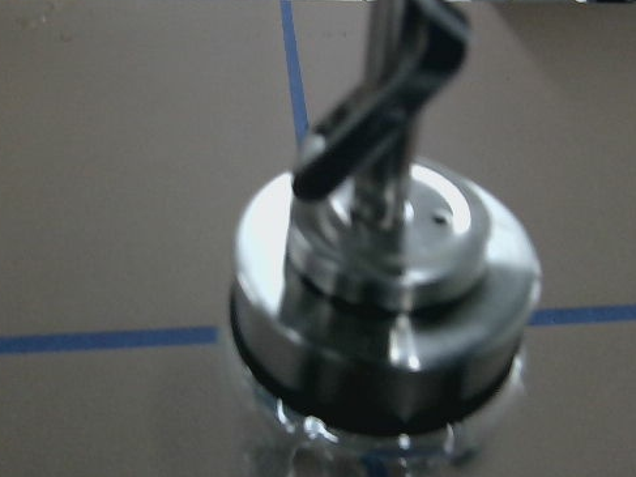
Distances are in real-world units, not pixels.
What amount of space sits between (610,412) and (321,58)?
344 millimetres

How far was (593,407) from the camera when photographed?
0.895 ft

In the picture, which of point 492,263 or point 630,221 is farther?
point 630,221

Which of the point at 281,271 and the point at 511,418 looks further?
the point at 511,418

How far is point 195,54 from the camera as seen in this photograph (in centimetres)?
48.8

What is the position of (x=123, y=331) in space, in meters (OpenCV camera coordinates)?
(-0.092, 0.044, 0.287)

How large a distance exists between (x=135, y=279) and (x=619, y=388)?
24.0cm

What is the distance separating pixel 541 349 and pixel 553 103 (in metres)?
0.243

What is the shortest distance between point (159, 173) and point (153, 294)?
0.100 meters

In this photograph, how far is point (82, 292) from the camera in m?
0.302

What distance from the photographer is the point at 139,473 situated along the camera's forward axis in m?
0.238

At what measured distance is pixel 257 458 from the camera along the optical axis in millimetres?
246

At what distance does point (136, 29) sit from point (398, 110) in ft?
1.450

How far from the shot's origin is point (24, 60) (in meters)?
0.463

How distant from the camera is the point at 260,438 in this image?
25.2 centimetres

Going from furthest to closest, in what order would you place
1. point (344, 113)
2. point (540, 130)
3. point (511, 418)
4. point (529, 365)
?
1. point (540, 130)
2. point (529, 365)
3. point (511, 418)
4. point (344, 113)

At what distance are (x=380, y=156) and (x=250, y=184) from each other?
0.754 ft

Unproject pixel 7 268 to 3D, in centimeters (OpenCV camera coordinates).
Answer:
(-16.0, 1.5, 31.1)

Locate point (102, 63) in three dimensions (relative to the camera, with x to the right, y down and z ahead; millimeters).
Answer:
(-169, -137, 468)

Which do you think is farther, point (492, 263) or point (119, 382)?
point (119, 382)

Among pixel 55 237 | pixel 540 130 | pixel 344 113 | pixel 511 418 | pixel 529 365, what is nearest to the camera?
pixel 344 113

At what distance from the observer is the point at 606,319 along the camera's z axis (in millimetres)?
311

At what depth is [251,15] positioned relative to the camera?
0.551m
